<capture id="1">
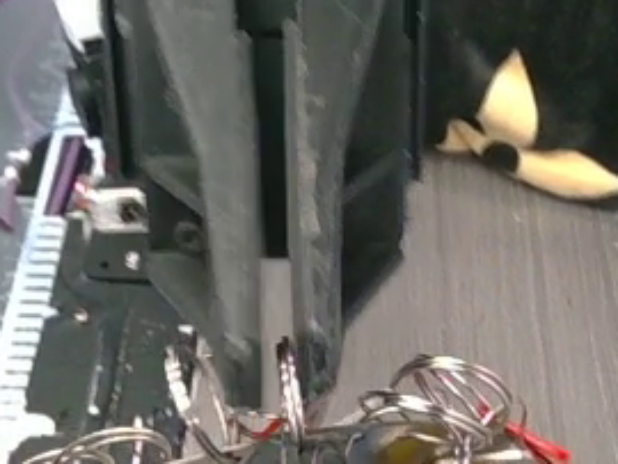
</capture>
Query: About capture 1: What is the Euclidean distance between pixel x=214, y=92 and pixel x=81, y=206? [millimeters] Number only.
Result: 522
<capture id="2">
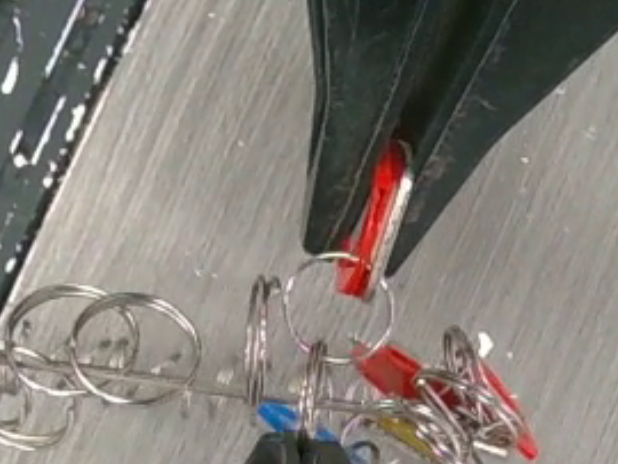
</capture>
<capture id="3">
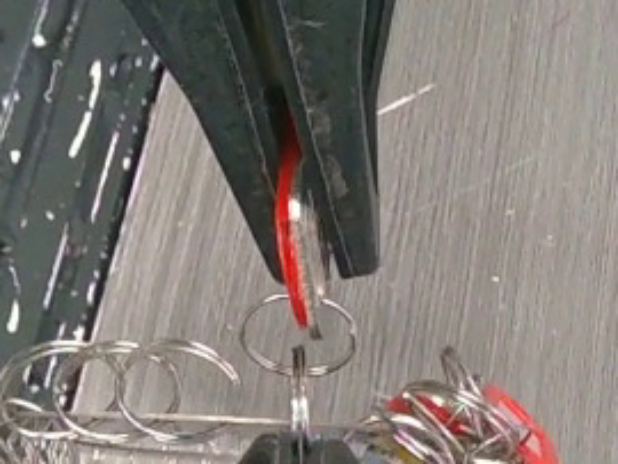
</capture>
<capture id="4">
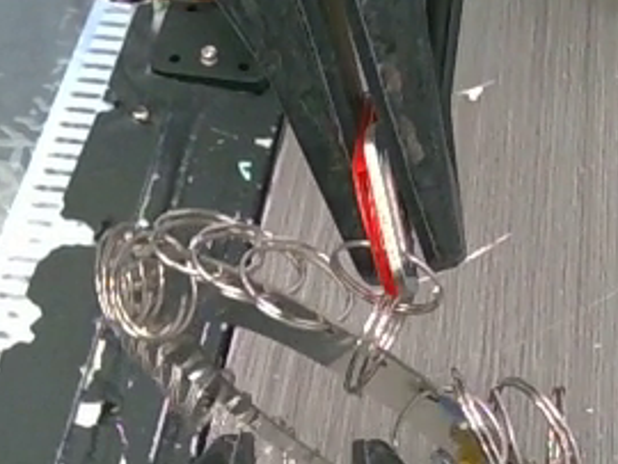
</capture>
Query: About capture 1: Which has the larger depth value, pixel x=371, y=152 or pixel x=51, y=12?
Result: pixel x=51, y=12
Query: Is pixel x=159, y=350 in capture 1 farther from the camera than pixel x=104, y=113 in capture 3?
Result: yes
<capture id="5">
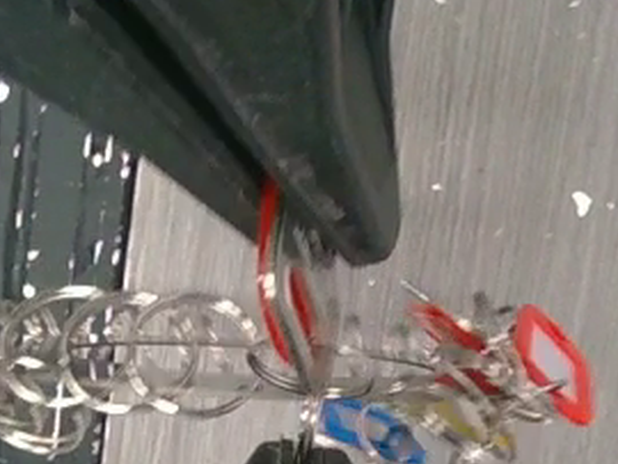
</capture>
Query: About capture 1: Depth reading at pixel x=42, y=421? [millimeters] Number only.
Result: 551
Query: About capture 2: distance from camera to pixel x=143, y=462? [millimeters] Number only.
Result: 365
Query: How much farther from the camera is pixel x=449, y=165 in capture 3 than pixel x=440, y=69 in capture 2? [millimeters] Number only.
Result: 309
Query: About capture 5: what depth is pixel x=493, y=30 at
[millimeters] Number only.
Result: 391
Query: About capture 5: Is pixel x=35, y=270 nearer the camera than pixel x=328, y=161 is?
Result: no
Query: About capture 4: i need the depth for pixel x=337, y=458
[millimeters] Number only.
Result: 401
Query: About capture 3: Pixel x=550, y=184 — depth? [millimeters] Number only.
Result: 439
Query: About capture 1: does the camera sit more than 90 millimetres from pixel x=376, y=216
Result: yes
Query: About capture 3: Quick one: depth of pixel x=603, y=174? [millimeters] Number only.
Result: 443
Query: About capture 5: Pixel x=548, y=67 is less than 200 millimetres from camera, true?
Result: no
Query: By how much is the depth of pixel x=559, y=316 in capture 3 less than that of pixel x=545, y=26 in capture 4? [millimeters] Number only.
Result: 131
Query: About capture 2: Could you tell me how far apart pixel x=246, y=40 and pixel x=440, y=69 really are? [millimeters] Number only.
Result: 265
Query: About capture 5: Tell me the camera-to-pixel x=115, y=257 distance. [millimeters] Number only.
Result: 394
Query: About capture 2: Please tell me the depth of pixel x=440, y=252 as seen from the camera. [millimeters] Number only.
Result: 393
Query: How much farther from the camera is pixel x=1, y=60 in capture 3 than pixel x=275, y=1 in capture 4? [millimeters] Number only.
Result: 306
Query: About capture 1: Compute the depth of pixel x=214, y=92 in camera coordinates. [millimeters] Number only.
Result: 159
